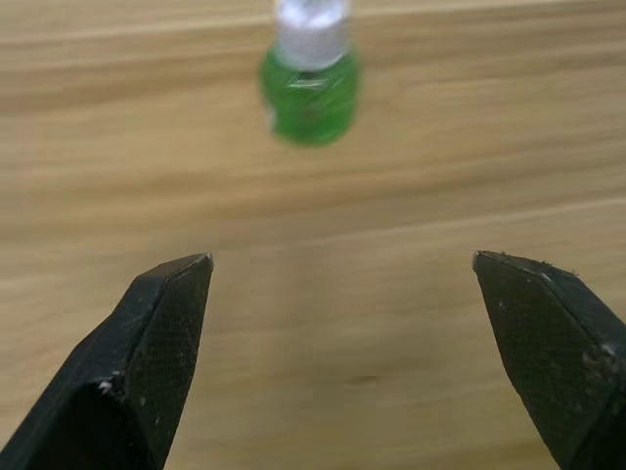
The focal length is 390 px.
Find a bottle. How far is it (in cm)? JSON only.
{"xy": [311, 88], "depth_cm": 15.5}
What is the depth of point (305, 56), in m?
0.144
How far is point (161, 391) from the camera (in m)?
0.067
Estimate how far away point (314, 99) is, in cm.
16.0
